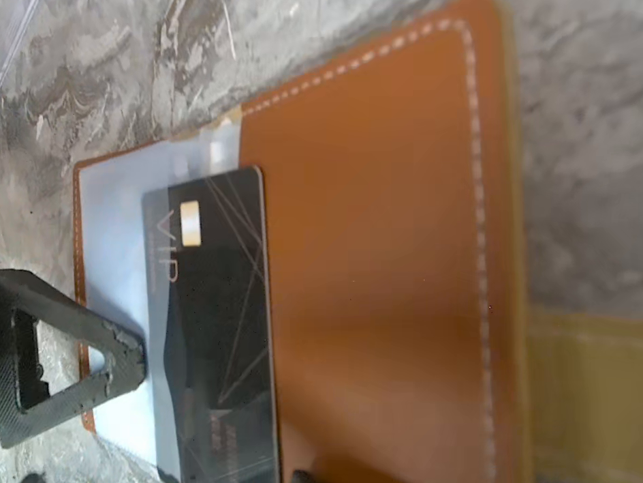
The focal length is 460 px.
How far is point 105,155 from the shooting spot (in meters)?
0.17

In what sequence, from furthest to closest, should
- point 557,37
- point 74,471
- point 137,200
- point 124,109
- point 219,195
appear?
1. point 74,471
2. point 124,109
3. point 137,200
4. point 219,195
5. point 557,37

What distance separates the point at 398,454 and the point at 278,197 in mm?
50

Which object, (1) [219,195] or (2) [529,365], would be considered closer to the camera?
(2) [529,365]

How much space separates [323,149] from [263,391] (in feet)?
0.17

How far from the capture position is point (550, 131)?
0.09m

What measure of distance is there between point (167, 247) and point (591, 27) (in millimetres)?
98

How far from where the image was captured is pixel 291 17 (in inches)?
4.64

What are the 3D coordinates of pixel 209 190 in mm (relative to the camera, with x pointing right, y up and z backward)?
(-29, 12, -117)

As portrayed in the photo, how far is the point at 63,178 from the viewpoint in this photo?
189 mm

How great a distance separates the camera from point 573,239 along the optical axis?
0.09 metres

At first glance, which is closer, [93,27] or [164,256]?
[164,256]

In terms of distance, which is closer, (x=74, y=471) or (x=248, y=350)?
(x=248, y=350)

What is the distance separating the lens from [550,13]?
0.09 m

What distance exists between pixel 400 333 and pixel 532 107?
42mm

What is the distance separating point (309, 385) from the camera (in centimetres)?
9.9

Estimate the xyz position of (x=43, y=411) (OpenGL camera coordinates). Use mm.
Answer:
(-99, -59, -146)

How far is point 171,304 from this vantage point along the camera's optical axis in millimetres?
128

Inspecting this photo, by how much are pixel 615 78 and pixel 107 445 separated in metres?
0.18

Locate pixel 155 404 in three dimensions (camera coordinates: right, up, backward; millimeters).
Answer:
(-51, -48, -134)

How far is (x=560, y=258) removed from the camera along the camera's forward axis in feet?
0.30

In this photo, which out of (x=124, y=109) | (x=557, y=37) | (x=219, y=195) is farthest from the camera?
(x=124, y=109)

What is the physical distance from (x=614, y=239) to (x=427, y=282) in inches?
1.03
